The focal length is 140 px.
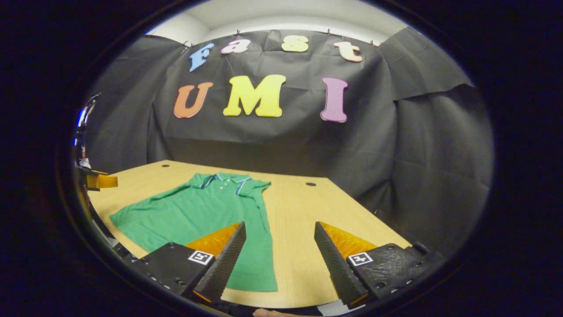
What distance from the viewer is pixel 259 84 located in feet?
2.367

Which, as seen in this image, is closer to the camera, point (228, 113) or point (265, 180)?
point (265, 180)

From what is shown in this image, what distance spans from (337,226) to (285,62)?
3.365 ft

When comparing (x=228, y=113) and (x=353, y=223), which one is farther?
(x=228, y=113)

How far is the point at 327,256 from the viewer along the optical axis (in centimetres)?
8.9

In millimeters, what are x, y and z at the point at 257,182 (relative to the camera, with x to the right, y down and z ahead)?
(-108, 100, 597)

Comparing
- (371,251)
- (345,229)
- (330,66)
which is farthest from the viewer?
(330,66)

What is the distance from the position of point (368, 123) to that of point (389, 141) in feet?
0.610

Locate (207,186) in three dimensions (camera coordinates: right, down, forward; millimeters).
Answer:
(-300, 111, 501)

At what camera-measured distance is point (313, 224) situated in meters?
0.342

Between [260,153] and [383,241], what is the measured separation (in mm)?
725

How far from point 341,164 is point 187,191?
77.4 cm

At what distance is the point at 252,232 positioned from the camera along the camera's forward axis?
295 mm

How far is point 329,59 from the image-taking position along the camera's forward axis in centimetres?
67.4

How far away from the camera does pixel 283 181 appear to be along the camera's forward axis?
695 millimetres

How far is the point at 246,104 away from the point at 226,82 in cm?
25.3

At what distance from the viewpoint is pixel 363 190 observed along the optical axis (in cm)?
72.9

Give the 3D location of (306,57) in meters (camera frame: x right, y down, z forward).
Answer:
(0.166, -0.814, 0.692)

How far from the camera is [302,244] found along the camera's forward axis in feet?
0.866

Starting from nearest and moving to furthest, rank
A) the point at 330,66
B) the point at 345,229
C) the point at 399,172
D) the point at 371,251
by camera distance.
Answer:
the point at 371,251 → the point at 345,229 → the point at 399,172 → the point at 330,66

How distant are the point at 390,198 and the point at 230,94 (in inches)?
47.67

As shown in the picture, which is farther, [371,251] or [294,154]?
[294,154]

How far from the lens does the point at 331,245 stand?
0.292ft
